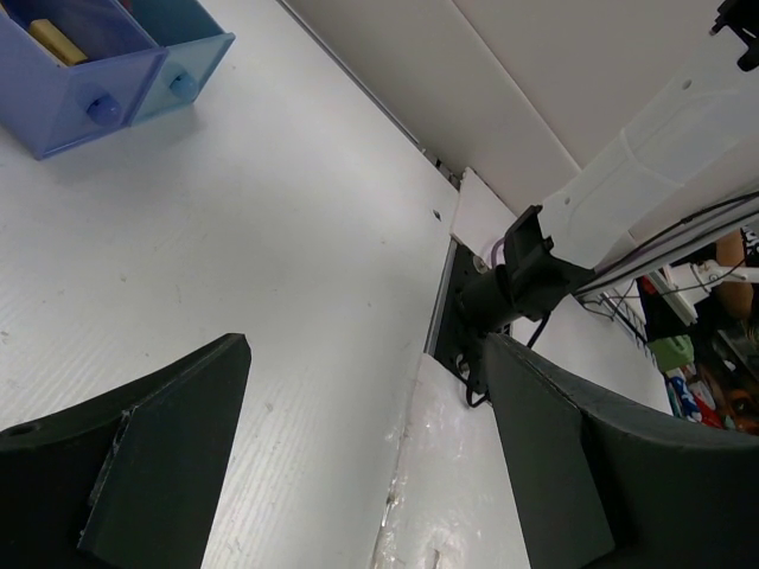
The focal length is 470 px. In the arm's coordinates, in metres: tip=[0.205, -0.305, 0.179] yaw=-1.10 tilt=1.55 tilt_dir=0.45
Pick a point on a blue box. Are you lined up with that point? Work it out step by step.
Blue box: pixel (56, 107)
Where the gripper would land if lowered vertically: (169, 467)
Offset right in the picture ≈ -0.126 m
Offset up in the picture ≈ 0.160 m
Picture right, in the arm's axes = (cos(yaw), sin(yaw)) = (cos(-1.10), sin(-1.10)) = (0.454, -0.891)
Picture up, in the arm's axes = (-sin(yaw), cos(yaw)) = (0.891, 0.454)
Move = offset right × picture right + offset up × picture up = -0.126 × (0.454, -0.891) + 0.160 × (0.891, 0.454) = (0.085, 0.185) m
Target = tip + move = (0.205, -0.305) + (0.085, 0.185) = (0.290, -0.120) m
Length of the move = √(0.085² + 0.185²) = 0.204 m
Lined up (within 0.02 m)? 0.204 ≥ 0.02, so no
